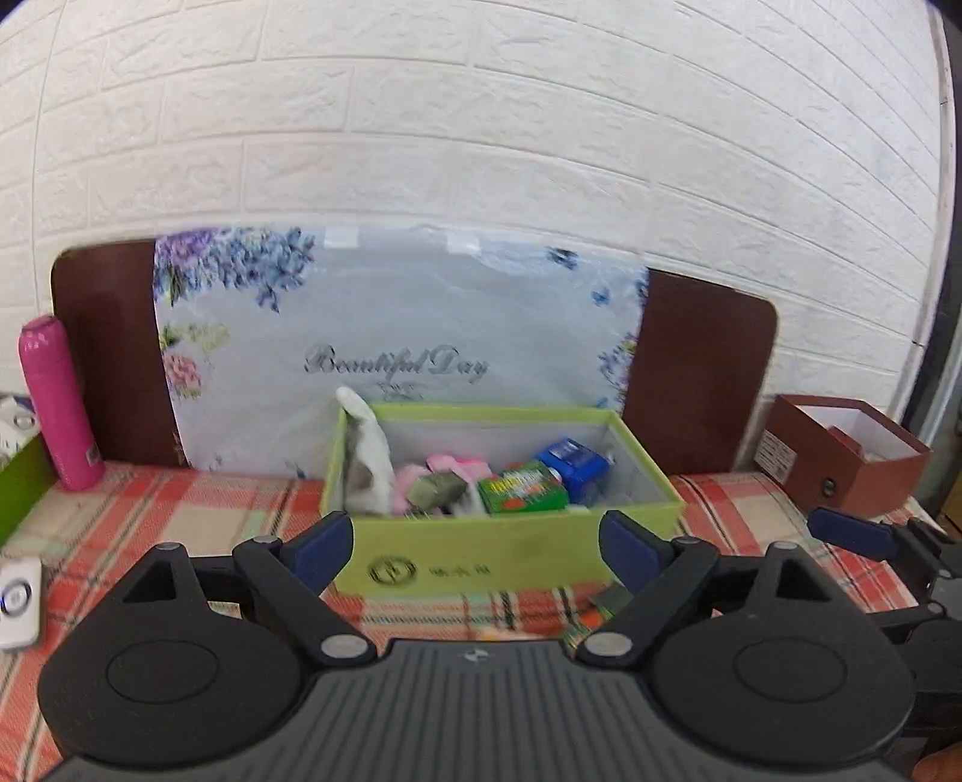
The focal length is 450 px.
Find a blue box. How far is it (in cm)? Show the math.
Pixel: (574, 461)
Opposite edges: (559, 441), (600, 494)
Apparent size = sqrt((600 - 559)^2 + (494 - 441)^2) = 67 px
Physical size: about 6.9 cm
Distance = focal length * physical size / apparent size = 450 * 6.9 / 67 = 46.3 cm
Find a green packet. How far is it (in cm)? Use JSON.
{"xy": [522, 491], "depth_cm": 36.5}
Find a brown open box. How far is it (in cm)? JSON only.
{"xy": [846, 453], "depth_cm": 39.1}
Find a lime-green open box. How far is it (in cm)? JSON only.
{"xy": [482, 545], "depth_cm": 30.9}
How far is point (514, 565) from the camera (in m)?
0.326
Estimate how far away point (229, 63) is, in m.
0.275
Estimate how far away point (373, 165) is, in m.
0.351
